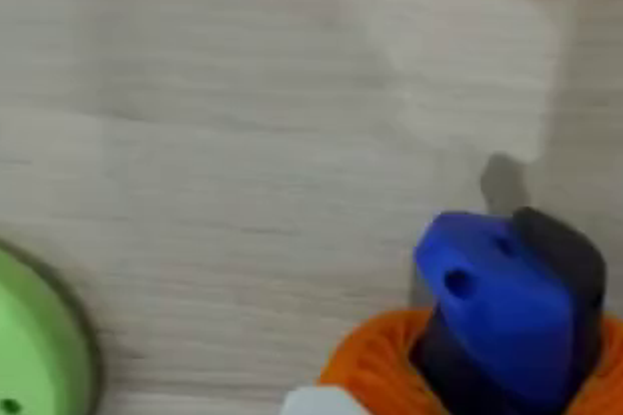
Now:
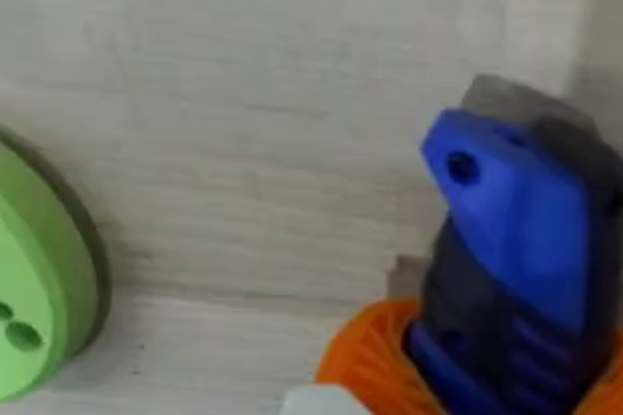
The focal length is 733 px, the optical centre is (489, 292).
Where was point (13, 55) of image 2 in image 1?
[41, 193]
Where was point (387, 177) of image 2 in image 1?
[349, 283]
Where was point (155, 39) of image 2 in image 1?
[163, 178]
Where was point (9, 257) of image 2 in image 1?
[25, 358]
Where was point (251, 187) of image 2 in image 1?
[235, 294]
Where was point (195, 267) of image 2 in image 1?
[182, 365]
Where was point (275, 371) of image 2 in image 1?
out of view
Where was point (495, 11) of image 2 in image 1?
[433, 154]
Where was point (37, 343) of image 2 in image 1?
out of view
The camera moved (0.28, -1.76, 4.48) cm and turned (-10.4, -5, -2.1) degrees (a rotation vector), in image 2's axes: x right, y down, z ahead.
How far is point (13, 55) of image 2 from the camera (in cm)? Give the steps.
Match in image 1: (41, 193)
Lens distortion: small
Corrected for the turn = (41, 193) rotated by (10.4, 5, 2.1) degrees = (114, 45)
Parallax in x = 114 − 13 = 101 px
Pixels from centre = 114 − 489 = -375 px
Depth = (focal length × move right − pixels from centre × move ahead) / parallax = (733 × 0.28 − (-375) × 4.48) / 101 = (205.24 − (-1680)) / 101 = 1885.24 / 101 = 18.7 cm
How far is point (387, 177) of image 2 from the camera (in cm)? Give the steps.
Match in image 1: (349, 283)
Lens distortion: small
Corrected for the turn = (349, 283) rotated by (10.4, 5, 2.1) degrees = (415, 145)
Parallax in y = 145 − 177 = -32 px
Pixels from centre = 145 − 292 = -147 px
Depth = (focal length × move down − pixels from centre × move ahead) / parallax = (733 × (-1.76) − (-147) × 4.48) / (-32) = (-1290.08 − (-658.56)) / (-32) = -631.52 / (-32) = 19.7 cm
